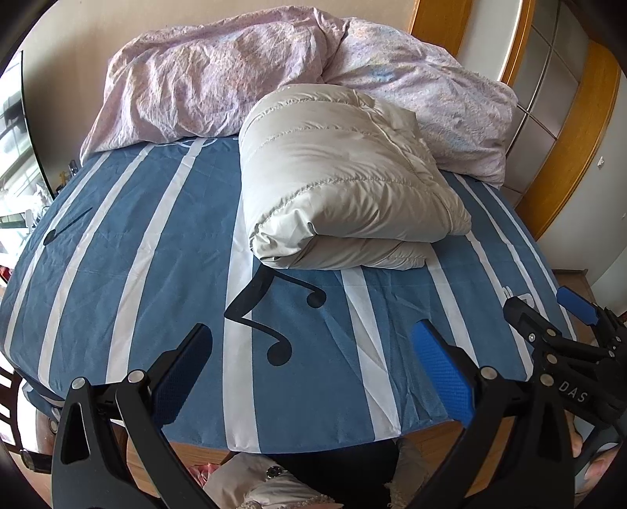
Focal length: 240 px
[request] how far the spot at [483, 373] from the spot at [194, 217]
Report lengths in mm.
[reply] 347
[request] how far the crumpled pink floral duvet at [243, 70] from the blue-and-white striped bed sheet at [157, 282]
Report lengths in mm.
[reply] 426
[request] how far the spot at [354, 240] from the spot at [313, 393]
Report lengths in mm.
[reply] 158
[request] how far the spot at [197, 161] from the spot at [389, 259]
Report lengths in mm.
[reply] 379
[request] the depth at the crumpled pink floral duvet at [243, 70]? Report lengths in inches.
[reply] 14.5
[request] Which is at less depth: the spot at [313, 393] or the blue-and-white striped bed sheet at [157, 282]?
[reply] spot at [313, 393]
